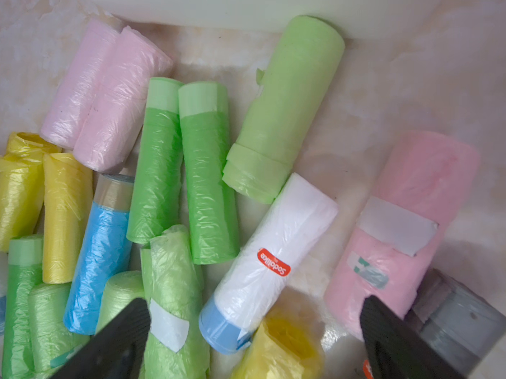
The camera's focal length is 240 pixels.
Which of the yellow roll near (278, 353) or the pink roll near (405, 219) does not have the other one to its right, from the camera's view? The pink roll
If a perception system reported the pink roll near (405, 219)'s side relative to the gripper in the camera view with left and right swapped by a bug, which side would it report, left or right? Left
